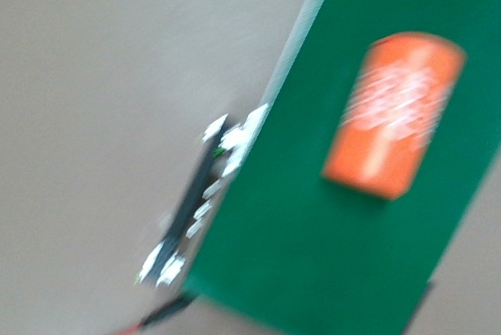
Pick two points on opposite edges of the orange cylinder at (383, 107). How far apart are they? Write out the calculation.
Real size: about 5.5 cm
Opposite edges: (352, 94), (434, 129)
Size in the image = sqrt((434 - 352)^2 + (129 - 94)^2) = 89 px
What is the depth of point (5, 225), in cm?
32.9
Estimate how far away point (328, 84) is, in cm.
24.1
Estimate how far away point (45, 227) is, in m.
0.328
